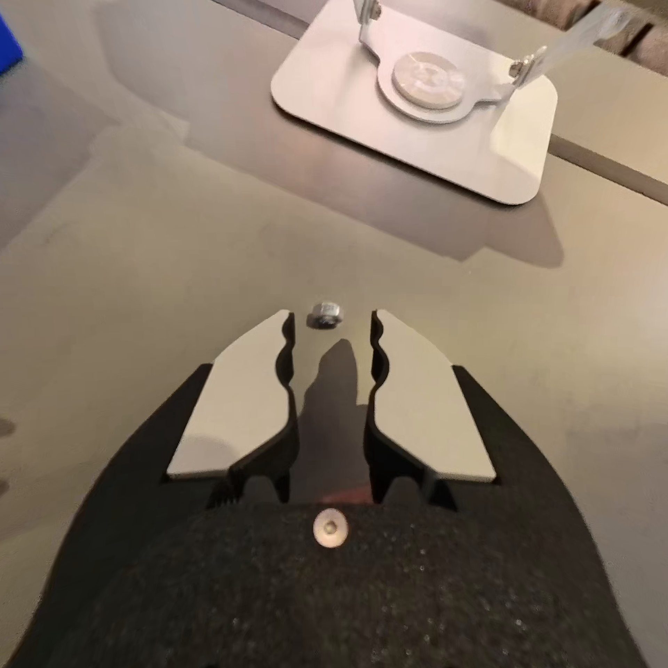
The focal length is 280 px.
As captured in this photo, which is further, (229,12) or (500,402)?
(229,12)

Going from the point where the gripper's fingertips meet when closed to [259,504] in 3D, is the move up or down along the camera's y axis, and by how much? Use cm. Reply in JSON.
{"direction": "down", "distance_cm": 4.3}

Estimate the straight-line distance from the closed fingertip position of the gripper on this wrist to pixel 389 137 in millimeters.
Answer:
168

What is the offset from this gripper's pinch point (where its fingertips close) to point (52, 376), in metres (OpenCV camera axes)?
(-0.147, 0.032, 0.004)

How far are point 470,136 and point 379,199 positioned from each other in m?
0.103

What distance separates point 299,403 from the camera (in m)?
0.159

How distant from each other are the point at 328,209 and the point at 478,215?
0.115 meters

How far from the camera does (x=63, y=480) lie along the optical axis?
0.444ft

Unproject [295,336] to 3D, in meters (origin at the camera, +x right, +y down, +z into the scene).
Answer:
(-0.023, 0.001, 0.170)

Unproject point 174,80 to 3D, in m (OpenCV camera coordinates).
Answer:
(-0.122, -0.194, 0.214)

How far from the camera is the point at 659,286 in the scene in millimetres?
213

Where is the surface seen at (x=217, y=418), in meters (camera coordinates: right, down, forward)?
(-0.031, 0.022, 0.073)

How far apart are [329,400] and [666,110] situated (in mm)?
434

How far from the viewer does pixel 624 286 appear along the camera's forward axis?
209mm

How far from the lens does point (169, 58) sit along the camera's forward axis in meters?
0.220

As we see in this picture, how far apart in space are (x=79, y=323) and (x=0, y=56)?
0.204 meters

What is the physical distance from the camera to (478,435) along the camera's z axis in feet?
0.229

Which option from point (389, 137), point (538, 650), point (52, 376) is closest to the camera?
point (538, 650)

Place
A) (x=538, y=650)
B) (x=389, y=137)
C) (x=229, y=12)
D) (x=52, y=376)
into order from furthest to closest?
(x=229, y=12)
(x=389, y=137)
(x=52, y=376)
(x=538, y=650)

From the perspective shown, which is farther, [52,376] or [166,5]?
[166,5]

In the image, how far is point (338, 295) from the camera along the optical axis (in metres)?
0.180

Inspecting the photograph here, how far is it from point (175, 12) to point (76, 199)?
19.5 cm

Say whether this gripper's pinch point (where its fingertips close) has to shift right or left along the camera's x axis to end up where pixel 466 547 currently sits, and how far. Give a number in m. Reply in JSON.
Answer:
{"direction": "right", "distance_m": 0.023}

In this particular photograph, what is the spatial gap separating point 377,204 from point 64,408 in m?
0.224

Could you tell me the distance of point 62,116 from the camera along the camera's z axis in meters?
0.193

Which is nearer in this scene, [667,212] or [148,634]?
[148,634]

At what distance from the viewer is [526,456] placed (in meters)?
0.065
